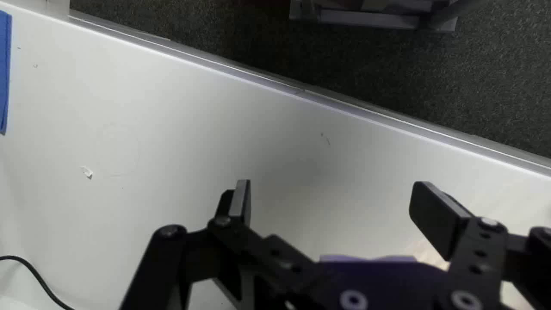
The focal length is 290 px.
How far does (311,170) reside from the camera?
16.89 inches

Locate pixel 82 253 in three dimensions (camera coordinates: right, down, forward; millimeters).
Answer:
(-352, 185, 548)

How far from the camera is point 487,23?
1143 millimetres

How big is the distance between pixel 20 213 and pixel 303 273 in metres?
0.675

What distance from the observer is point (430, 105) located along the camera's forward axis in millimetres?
1249

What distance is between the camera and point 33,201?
53.9cm

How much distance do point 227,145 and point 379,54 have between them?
102.7cm

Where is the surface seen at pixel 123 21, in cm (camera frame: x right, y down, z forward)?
(-69.1, -62.4, 138.0)

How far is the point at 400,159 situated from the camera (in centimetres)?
40.3

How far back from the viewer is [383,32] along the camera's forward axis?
47.56 inches

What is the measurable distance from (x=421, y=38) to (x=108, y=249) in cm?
128.7

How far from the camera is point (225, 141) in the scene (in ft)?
1.451

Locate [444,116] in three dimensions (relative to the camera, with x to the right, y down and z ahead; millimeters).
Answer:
(736, -164, 1251)

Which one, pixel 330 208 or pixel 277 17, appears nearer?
pixel 330 208

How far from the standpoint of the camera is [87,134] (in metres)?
0.483

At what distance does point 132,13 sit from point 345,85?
1.031 metres

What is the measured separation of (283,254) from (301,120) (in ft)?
1.099

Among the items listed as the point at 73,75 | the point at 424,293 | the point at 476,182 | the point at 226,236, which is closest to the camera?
the point at 424,293

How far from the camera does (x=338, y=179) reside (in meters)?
0.425

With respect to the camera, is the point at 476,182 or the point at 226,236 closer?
the point at 226,236

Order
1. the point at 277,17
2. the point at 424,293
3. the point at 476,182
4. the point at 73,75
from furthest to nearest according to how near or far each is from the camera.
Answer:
the point at 277,17 > the point at 73,75 > the point at 476,182 > the point at 424,293

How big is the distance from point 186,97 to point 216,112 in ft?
0.167

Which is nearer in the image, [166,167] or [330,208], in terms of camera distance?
[330,208]
